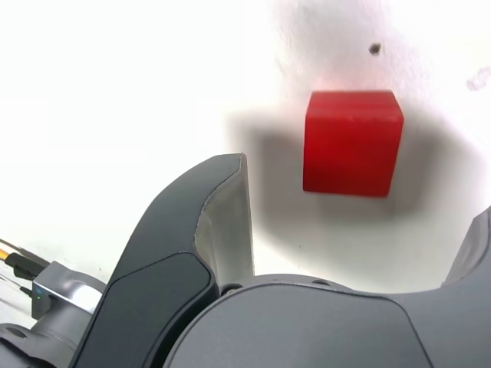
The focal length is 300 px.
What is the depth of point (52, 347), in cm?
28.2
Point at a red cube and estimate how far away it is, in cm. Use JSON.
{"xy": [354, 128], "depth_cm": 12.6}
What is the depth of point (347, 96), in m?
0.15
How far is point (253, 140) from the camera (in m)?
0.19
